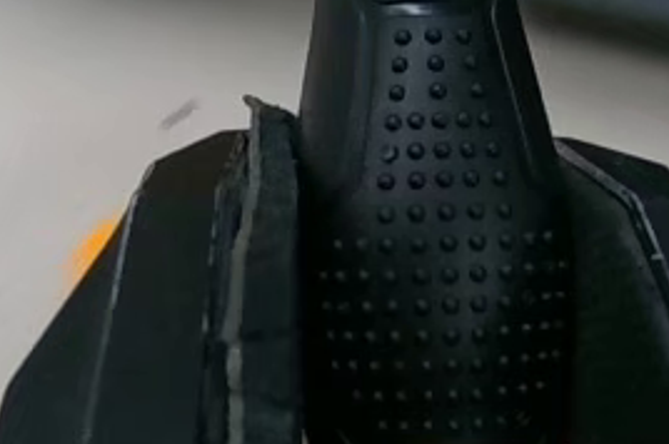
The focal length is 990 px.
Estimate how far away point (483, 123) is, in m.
0.080
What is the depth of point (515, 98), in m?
0.082
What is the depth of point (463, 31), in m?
0.082
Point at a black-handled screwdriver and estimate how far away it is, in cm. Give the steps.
Pixel: (428, 255)
Edges: (301, 137), (550, 131)
Apparent size = √((550 − 301)² + (137 − 131)²) = 249 px
Real size ≈ 2.1 cm
Distance from the camera = focal length × real size / apparent size = 990 × 2.1 / 249 = 8.3 cm
